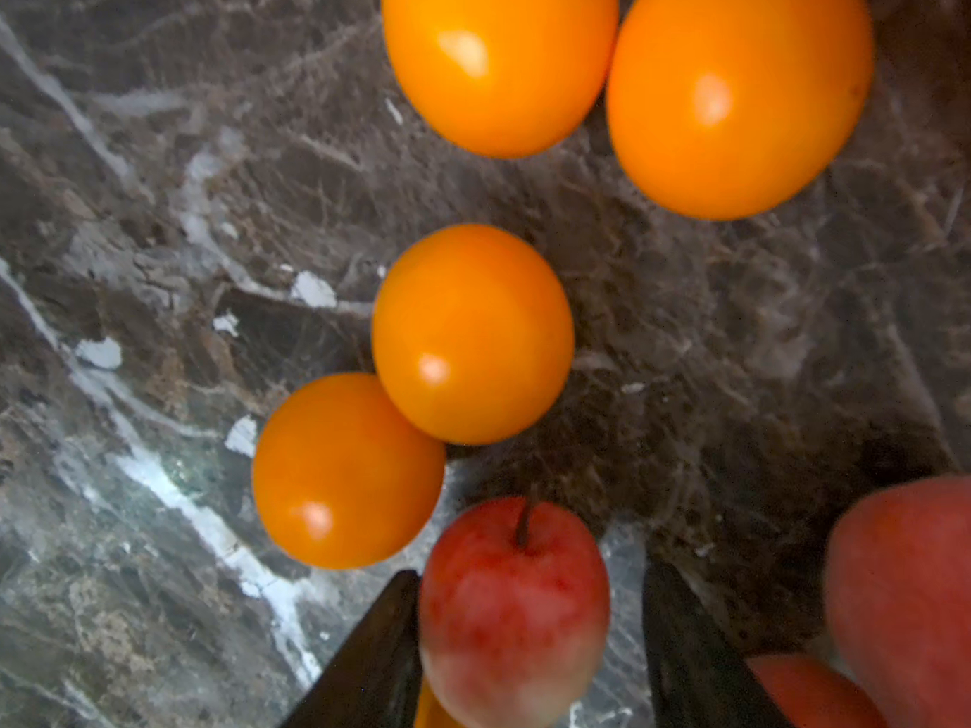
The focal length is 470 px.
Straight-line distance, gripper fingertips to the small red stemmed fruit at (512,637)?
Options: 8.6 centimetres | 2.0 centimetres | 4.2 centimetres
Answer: 2.0 centimetres
